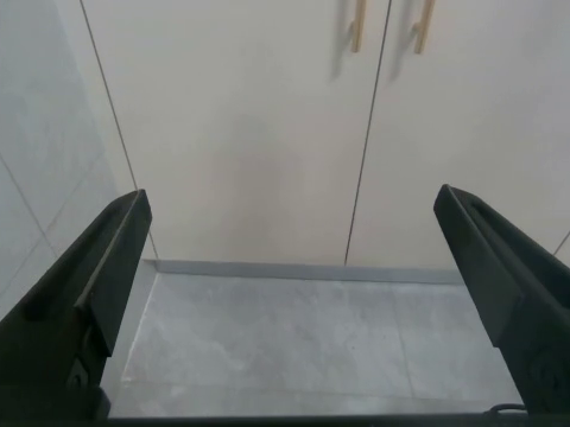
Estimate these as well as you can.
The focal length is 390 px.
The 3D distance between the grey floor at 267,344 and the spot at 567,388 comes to 76.2 centimetres.
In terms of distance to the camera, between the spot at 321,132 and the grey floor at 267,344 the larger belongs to the grey floor at 267,344.
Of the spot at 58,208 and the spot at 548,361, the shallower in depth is the spot at 548,361.
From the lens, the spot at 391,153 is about 63.1 centimetres away.
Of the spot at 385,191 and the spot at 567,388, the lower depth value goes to the spot at 567,388.
